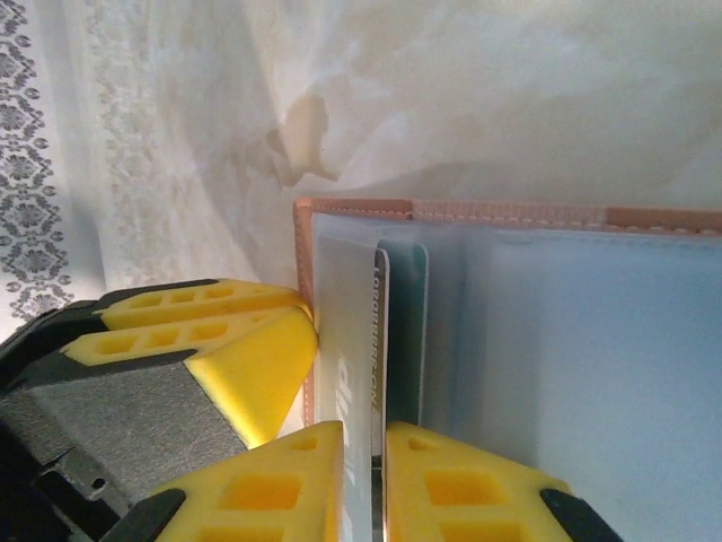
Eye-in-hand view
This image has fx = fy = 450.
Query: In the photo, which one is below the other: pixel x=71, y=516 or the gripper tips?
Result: Pixel x=71, y=516 appears below the gripper tips in the photo.
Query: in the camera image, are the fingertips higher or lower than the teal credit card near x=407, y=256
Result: The fingertips are lower in the camera image.
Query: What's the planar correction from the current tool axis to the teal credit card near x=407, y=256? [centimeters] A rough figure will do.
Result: The gripper should go 1 cm to the right and 4 cm up.
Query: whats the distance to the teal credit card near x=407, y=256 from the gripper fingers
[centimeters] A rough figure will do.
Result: 4 cm, roughly.
